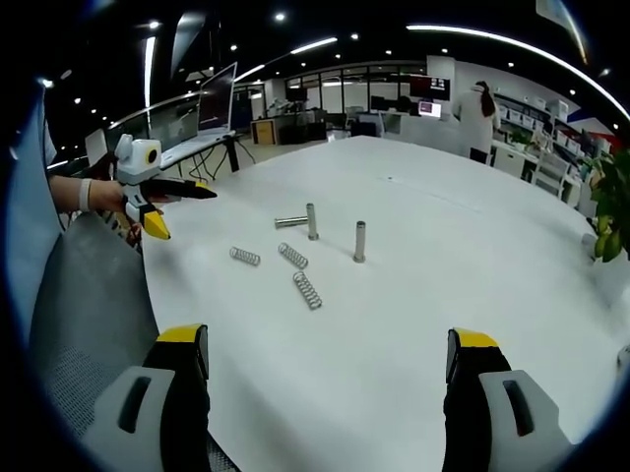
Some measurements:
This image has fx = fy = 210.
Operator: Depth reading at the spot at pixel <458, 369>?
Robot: 6.2 centimeters.
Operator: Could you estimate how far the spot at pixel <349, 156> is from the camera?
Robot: 71.5 centimeters.
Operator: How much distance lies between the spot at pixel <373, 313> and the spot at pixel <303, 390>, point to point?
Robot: 10.9 centimeters.
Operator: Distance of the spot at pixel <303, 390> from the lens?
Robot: 14.7 centimeters.
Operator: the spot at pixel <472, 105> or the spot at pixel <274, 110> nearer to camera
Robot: The spot at pixel <472, 105>.
